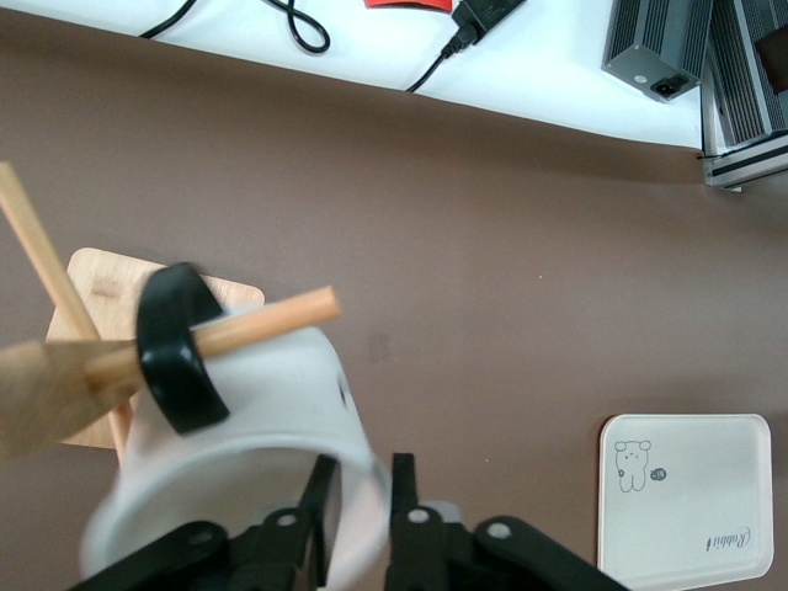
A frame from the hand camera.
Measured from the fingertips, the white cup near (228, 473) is 52 mm away.
